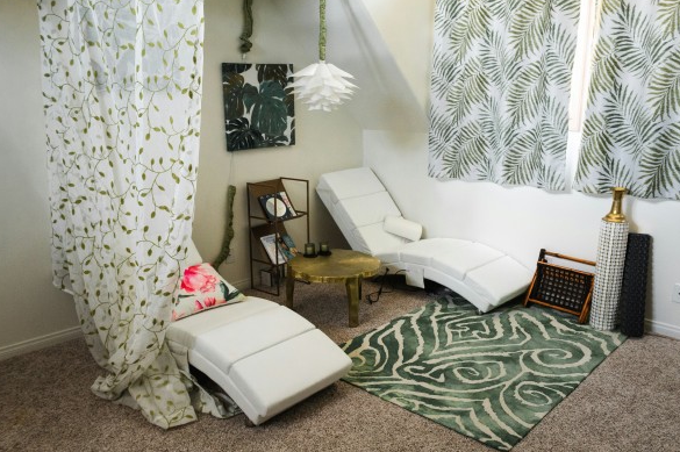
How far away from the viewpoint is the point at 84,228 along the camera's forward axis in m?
2.80

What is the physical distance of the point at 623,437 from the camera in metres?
2.36

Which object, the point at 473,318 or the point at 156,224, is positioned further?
the point at 473,318

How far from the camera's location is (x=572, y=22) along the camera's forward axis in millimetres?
3347

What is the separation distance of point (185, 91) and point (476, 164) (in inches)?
94.9

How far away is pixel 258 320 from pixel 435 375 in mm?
972

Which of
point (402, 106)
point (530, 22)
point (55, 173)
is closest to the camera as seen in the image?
point (55, 173)

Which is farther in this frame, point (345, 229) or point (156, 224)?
point (345, 229)

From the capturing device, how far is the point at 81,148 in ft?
8.97

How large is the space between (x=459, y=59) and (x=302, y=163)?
148 cm

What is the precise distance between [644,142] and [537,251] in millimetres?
1028

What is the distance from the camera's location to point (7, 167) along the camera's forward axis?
301 centimetres

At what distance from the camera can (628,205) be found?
11.1 ft

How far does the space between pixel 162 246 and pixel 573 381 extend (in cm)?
214

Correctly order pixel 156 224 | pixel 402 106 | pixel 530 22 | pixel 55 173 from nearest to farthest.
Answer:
pixel 156 224 → pixel 55 173 → pixel 530 22 → pixel 402 106

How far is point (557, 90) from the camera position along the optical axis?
11.5ft

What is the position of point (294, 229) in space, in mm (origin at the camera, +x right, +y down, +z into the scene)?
(-378, 29, 4595)

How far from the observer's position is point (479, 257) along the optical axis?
153 inches

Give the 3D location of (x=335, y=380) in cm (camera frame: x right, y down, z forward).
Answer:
(-2, 74, 264)

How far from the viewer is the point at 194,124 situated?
92.9 inches

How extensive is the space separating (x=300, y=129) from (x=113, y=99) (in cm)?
213

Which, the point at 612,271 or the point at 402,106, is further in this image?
the point at 402,106

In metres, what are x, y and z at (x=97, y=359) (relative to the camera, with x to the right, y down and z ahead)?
(-1.30, 0.71, 2.95)
